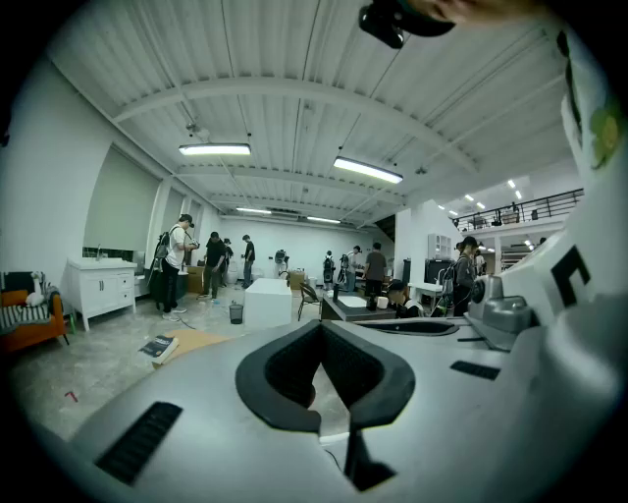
1. How far does the camera sit from the point at (x=334, y=251), in metres?
4.98 m
2. How far does the camera sit from the point at (x=313, y=158), in metres?
2.34 m
3. How far does the camera sit from the point at (x=208, y=183), in metres?
3.16 m
4. How far does the camera sit from the point at (x=307, y=254), in metres?
4.90 m
5. How far does the camera sit from the point at (x=257, y=125), in metres?
1.58 m
6. How far does the camera sit from the point at (x=239, y=219), in metres?
4.67 m
7. please estimate depth for the point at (x=252, y=323)
Report lengths in metres.
2.06 m
